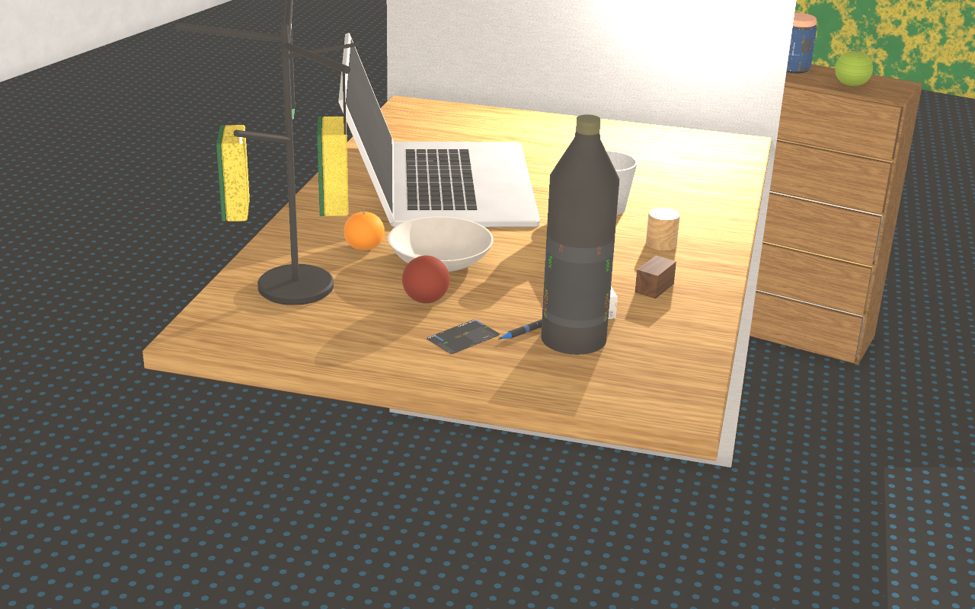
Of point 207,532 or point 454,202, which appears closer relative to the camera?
point 454,202

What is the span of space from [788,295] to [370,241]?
1.559 m

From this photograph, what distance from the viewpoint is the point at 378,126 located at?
7.323 ft

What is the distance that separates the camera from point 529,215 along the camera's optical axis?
6.885ft

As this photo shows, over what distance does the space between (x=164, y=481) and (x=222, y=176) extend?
3.920 ft

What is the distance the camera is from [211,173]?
4.178 metres

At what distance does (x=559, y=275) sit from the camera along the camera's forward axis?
1690 mm

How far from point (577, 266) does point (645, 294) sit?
0.243 metres

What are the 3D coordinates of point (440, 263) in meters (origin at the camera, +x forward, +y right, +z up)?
(1.828, -0.065, 0.058)

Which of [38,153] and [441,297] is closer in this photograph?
[441,297]

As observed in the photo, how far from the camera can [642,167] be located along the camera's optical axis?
2.325 metres

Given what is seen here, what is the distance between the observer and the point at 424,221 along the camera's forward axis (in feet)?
6.602

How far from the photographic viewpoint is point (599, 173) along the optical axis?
5.344 feet

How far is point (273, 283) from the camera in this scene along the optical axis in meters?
1.859

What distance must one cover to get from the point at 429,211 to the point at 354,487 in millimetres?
834

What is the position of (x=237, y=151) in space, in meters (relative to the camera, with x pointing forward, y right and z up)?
(1.688, -0.320, 0.195)

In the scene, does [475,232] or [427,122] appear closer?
[475,232]
